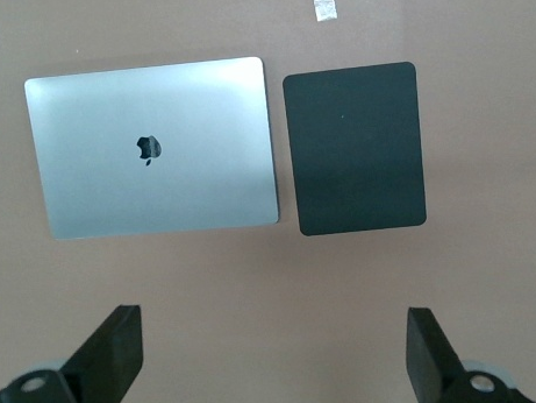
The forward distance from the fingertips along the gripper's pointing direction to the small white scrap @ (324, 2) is 39cm.
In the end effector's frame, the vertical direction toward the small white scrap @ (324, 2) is up.
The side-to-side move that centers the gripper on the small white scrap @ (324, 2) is 4cm to the right.
